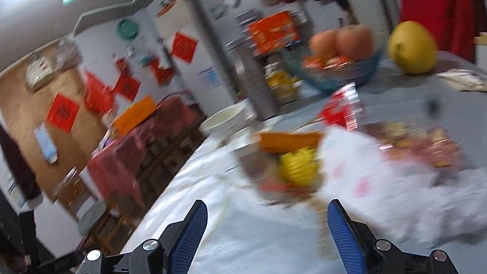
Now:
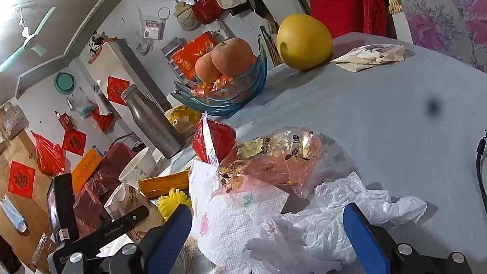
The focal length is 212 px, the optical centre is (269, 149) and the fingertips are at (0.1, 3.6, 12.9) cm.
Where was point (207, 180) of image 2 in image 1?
[362, 147]
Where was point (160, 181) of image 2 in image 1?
[286, 138]
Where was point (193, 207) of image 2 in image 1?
[333, 169]
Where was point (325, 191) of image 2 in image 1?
[466, 175]
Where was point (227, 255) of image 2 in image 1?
[388, 217]
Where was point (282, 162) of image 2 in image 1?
[429, 147]
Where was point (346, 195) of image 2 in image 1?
[481, 181]
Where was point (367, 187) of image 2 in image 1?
out of view
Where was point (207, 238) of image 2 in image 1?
[366, 199]
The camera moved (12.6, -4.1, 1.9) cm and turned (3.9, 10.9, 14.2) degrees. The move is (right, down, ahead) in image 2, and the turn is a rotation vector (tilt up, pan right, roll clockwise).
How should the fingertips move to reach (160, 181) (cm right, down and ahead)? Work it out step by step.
In image 1: (286, 138)
Lens distortion: too large to triangulate
Depth ≈ 28.1 cm
Right of the camera ≈ -16.0 cm
Down from the camera ≈ 4.8 cm
Offset = (right, down, depth) - fingertips = (-16.0, 4.8, 28.1) - (0.1, 3.6, 12.9) = (-16.1, 1.2, 15.2) cm
Between the fingers? no
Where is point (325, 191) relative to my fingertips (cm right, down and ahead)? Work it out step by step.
In image 1: (466, 175)
Lens distortion: too large to triangulate
Depth ≈ 15.9 cm
Right of the camera ≈ 4.4 cm
Down from the camera ≈ 3.3 cm
Offset = (right, down, depth) - fingertips = (4.4, 3.3, 15.9) - (0.1, 3.6, 12.9) = (4.3, -0.3, 3.0) cm
Between the fingers? no
